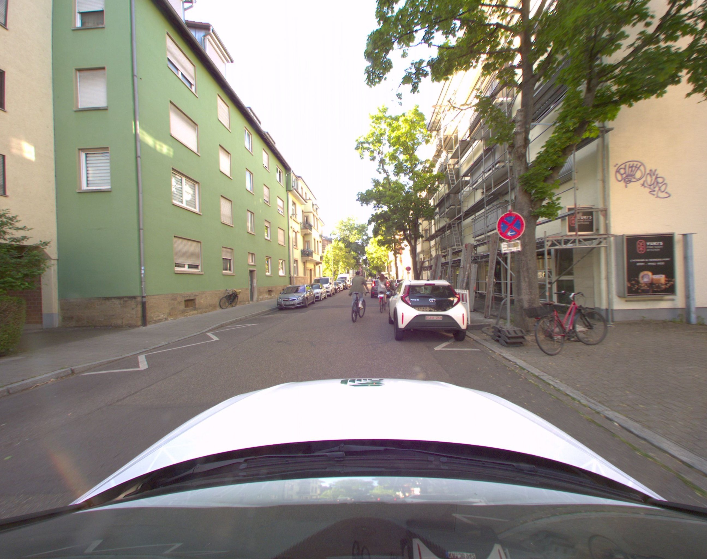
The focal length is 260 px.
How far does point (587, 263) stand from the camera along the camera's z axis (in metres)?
7.84

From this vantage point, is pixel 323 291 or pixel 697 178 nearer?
pixel 697 178

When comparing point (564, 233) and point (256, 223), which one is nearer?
point (564, 233)

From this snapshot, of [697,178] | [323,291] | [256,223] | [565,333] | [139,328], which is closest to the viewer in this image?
[565,333]

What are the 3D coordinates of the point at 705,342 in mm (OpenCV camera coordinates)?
(6376, 1172, 4855)

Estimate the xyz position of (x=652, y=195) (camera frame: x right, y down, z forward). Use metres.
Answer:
(7.86, -2.17, 7.08)

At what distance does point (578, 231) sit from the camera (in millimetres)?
7472

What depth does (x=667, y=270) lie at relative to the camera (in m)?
6.80

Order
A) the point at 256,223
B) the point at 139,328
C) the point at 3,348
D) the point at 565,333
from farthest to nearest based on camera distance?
the point at 256,223 → the point at 139,328 → the point at 3,348 → the point at 565,333

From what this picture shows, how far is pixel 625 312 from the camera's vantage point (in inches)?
280

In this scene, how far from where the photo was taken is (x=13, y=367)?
5334 millimetres

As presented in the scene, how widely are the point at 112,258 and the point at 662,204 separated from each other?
1742cm

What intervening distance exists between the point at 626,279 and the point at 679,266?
5.28 feet

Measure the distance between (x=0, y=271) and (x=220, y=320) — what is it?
19.9ft

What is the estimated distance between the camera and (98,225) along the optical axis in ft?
32.0

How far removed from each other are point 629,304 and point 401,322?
6.33 m

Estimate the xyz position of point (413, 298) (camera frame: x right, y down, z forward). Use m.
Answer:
(1.35, 0.50, 6.42)

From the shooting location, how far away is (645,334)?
18.4ft

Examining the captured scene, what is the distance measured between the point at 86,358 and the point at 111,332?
3.22 metres

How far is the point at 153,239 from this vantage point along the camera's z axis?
10426 millimetres

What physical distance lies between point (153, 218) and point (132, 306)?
346 cm

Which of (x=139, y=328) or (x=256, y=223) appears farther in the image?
(x=256, y=223)

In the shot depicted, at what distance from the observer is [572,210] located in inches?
271
